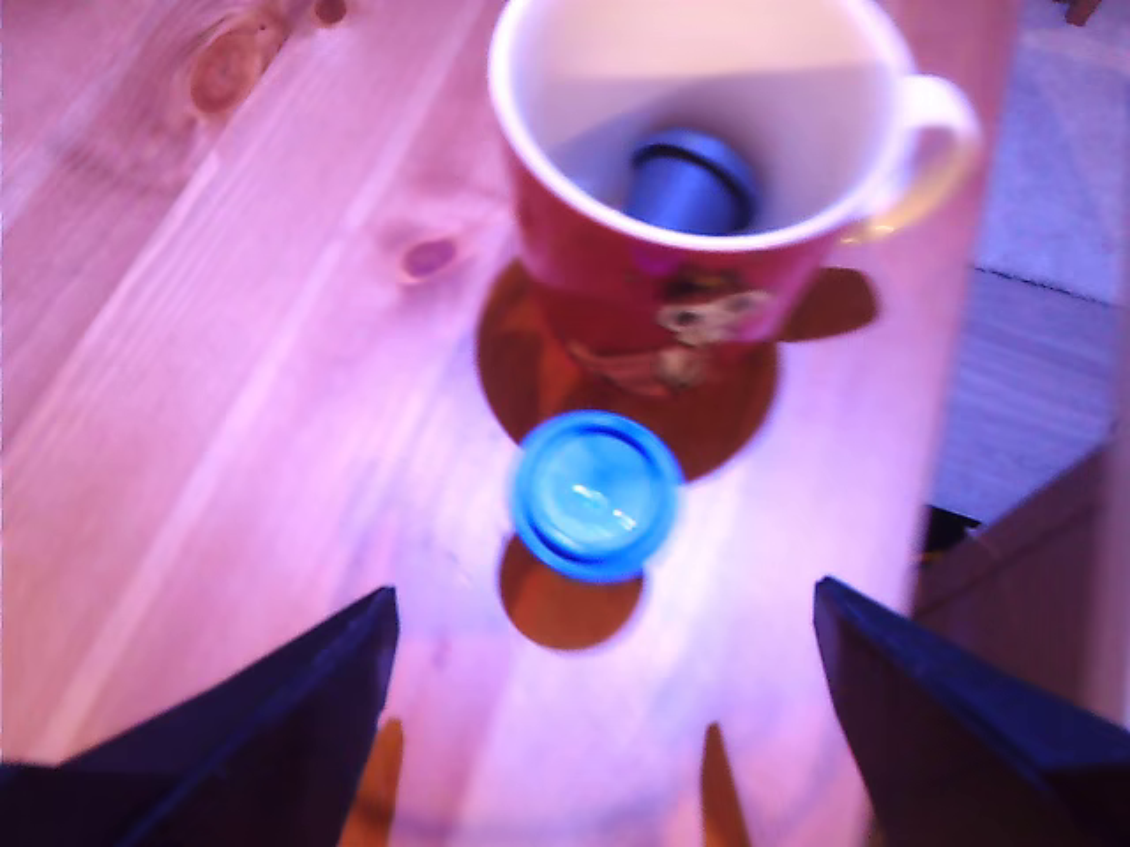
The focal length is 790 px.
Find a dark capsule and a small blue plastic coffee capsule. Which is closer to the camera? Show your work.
Dark capsule: at (694, 175), depth ≈ 19.6 cm
Small blue plastic coffee capsule: at (594, 493), depth ≈ 15.6 cm
Depths: 15.6 < 19.6
Closer to the camera: small blue plastic coffee capsule
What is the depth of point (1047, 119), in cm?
126.7
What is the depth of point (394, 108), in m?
0.25
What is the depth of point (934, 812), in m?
0.09
